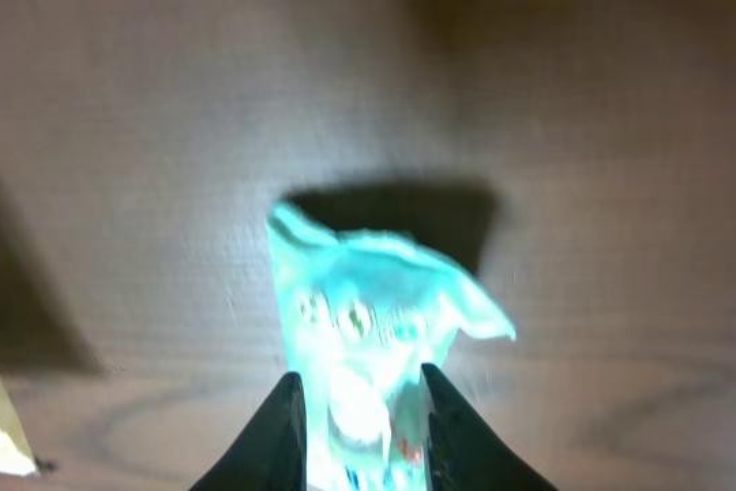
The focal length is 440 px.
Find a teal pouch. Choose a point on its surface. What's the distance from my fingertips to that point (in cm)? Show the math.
Where the fingertips would meet: at (348, 406), depth ≈ 9.5 cm
Teal pouch: at (378, 298), depth ≈ 12.5 cm
Forward = object depth − fingertip depth = 12.5 − 9.5 = 3.0 cm
Right of the fingertips ≈ 0.8 cm
Down from the fingertips ≈ -2.0 cm
Straight-line distance = √(forward² + right² + down²) = √(3.0² + 0.8² + (-2.0)²) = 3.7 cm
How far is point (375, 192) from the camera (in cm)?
14.3
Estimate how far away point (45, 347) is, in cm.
18.6
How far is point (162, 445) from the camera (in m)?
0.210
